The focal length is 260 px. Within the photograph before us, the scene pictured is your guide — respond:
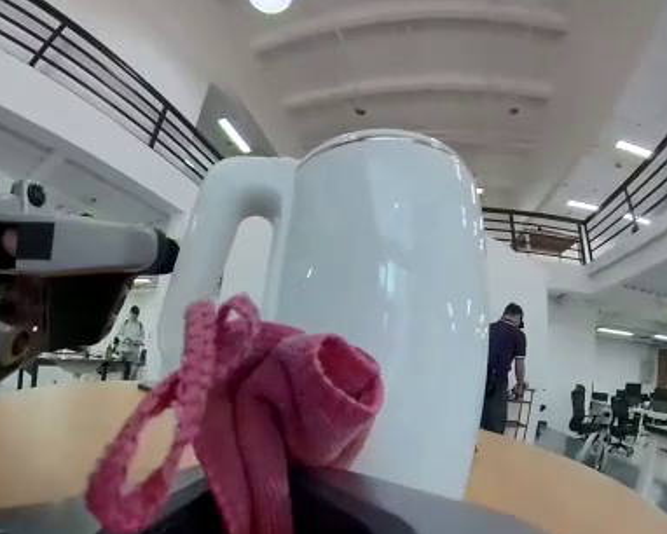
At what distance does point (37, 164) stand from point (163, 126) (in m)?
1.58

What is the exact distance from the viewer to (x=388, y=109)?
6194 millimetres

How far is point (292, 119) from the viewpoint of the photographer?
256.76 inches

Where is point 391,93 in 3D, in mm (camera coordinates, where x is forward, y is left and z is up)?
(5792, -1428, 3847)

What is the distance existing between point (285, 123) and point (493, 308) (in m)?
5.78

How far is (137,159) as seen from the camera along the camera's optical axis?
7.478 feet

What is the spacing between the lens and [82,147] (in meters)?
1.70

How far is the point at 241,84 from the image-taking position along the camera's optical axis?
15.027ft

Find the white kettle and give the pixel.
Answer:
(393, 308)

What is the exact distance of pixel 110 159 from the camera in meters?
1.99

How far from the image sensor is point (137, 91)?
93.22 inches

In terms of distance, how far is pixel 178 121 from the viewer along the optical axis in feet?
9.98

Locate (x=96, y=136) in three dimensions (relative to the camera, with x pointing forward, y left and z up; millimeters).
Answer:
(1825, 2071, 1381)

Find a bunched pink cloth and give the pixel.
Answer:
(280, 398)

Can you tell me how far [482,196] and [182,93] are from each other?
8.41 meters
